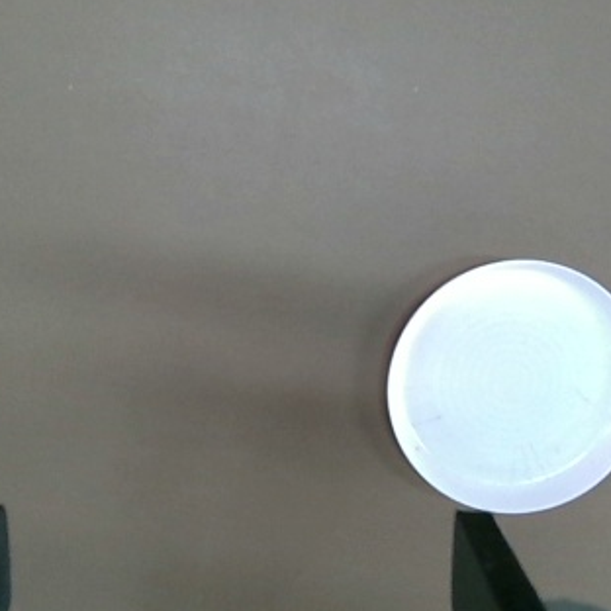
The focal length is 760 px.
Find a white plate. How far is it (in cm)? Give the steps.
Pixel: (516, 373)
Opposite edges: (517, 261), (517, 512)
Size in the image = 512 − 261 = 251 px
Actual size ≈ 18.4 cm
Distance = focal length × actual size / size in the image = 760 × 18.4 / 251 = 55.7 cm
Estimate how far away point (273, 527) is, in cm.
56.6
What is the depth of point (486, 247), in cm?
54.4
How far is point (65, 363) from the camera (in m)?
0.55
